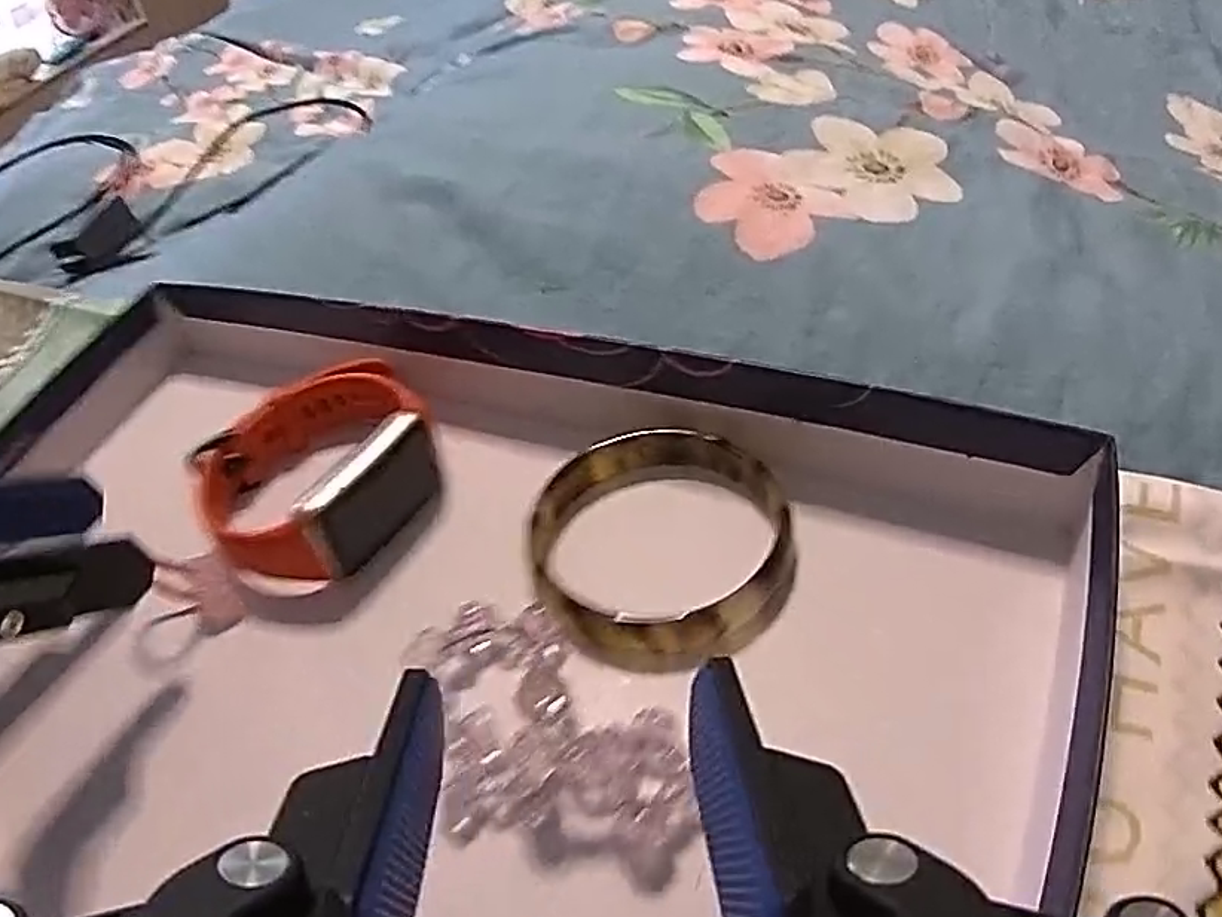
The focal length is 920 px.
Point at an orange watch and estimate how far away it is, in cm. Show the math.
Pixel: (387, 483)
Edge pixels: (219, 553), (423, 401)
Apparent size = √((423 − 219)² + (553 − 401)²) = 254 px
Real size ≈ 6.4 cm
Distance from the camera = focal length × real size ÷ apparent size = 920 × 6.4 ÷ 254 = 23.2 cm
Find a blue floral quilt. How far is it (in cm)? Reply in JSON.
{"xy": [965, 95], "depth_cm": 52.4}
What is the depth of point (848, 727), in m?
0.173
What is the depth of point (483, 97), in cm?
54.3
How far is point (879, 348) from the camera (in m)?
0.365
